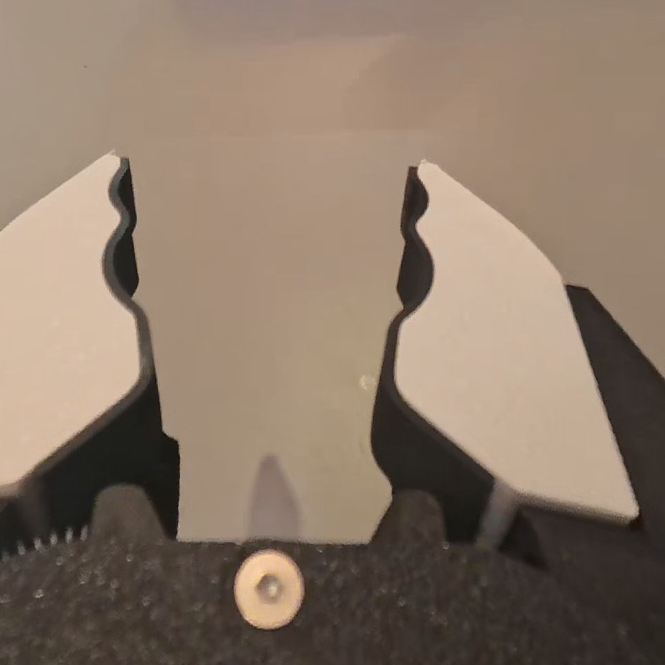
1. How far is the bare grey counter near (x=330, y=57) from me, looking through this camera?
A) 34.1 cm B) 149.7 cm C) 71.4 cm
A
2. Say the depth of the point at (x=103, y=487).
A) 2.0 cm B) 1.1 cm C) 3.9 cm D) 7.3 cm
D
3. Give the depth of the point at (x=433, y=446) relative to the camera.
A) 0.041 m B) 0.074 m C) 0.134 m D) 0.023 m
B
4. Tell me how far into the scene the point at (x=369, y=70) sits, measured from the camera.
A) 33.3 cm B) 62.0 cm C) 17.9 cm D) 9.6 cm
A
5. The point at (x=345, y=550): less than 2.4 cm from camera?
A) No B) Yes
A
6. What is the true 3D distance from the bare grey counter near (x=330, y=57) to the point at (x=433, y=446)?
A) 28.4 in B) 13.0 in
B
